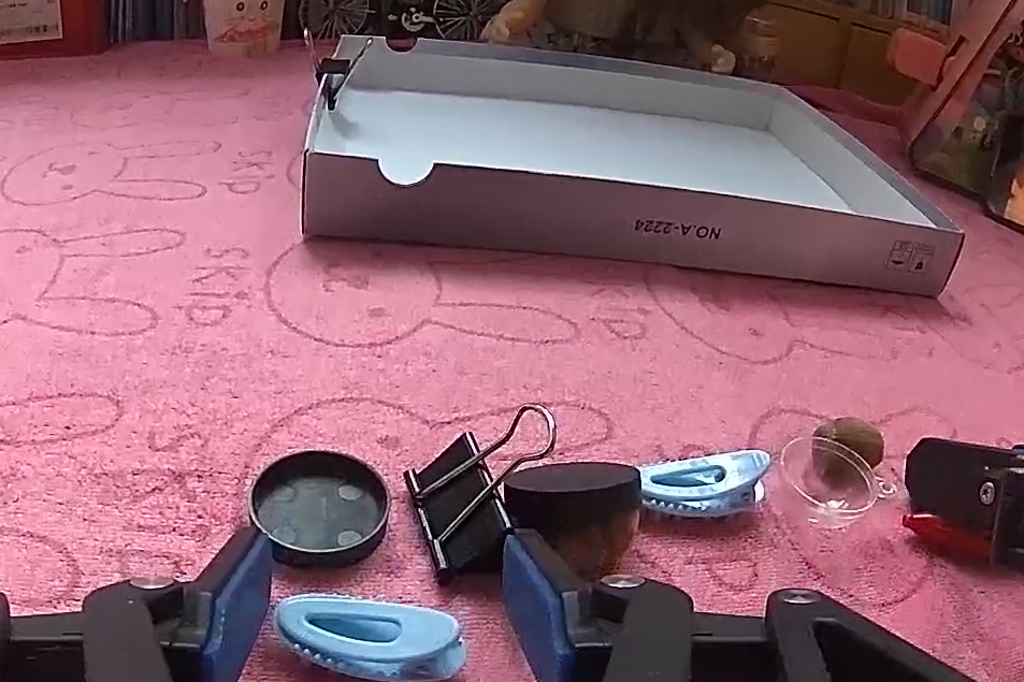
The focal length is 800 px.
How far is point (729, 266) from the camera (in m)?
0.312
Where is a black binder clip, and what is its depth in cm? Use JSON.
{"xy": [469, 498], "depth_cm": 18.1}
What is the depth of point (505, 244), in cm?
31.0
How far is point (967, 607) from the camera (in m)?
0.171
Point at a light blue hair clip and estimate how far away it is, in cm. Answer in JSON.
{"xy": [372, 638], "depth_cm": 15.3}
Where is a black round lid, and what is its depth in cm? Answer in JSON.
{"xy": [320, 509], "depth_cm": 19.1}
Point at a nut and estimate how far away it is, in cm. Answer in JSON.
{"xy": [576, 509], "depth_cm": 17.4}
